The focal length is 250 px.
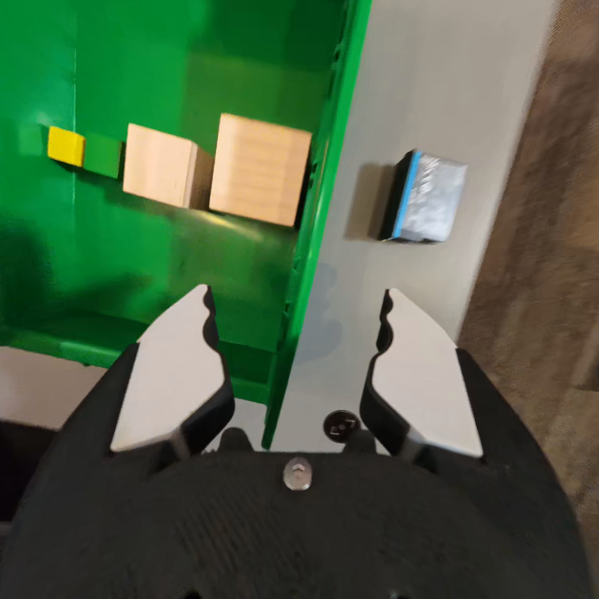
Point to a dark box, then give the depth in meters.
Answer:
[424, 197], 0.167 meters

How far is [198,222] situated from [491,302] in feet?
3.363

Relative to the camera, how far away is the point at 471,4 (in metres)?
0.165

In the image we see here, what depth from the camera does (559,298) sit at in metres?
0.869

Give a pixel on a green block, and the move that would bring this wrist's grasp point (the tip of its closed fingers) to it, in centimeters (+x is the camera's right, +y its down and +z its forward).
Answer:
[102, 158], offset (-13.4, -8.8, 2.5)

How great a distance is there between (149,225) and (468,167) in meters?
0.248

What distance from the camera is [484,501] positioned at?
5.1cm

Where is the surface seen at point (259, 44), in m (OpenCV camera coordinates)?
(-0.028, -0.176, 0.174)

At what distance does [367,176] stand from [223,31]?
14.0cm

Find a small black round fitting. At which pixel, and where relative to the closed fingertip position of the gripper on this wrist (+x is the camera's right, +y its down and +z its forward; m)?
(340, 427), offset (0.038, 0.126, 0.087)

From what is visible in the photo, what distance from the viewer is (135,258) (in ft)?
0.687

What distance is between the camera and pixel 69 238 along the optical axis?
20.5 centimetres

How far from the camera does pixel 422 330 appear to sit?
0.096 m

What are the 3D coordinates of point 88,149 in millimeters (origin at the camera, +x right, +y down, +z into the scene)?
(-143, -102, 170)

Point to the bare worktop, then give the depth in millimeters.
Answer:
(405, 81), 176 millimeters

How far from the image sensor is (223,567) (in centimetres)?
3.9

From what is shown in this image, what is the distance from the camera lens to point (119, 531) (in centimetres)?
4.2

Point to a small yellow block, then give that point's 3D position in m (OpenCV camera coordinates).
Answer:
[65,150], at (-0.163, -0.103, 0.175)

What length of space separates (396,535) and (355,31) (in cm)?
14.3

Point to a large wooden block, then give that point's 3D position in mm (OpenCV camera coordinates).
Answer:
(259, 168), at (-23, -74, 142)

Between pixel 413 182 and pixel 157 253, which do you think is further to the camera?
pixel 157 253

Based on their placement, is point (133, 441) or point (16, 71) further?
point (16, 71)
